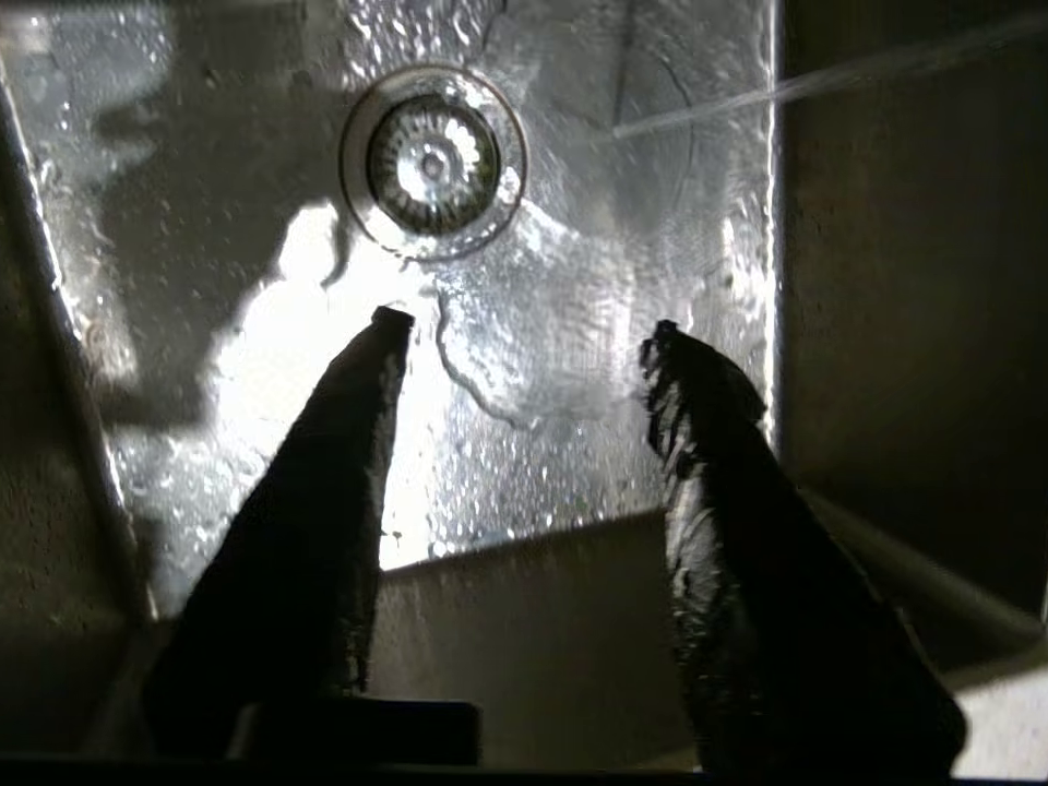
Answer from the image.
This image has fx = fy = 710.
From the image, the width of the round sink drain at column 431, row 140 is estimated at 119 mm.
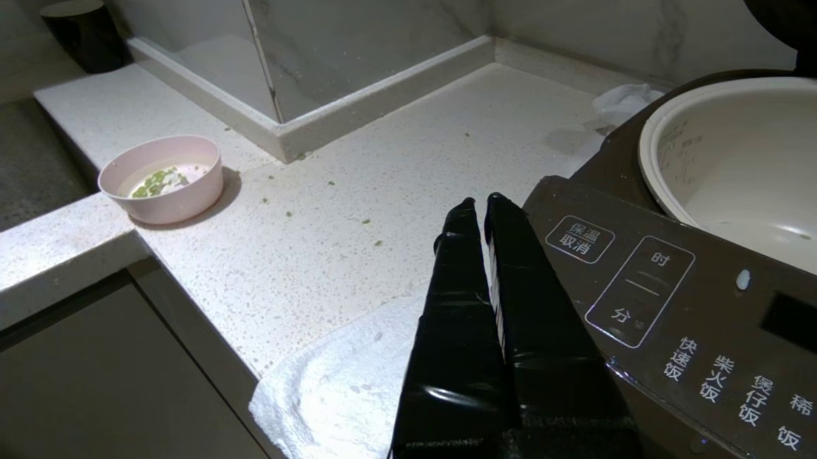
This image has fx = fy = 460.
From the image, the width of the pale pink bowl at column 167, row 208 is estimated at 125 mm.
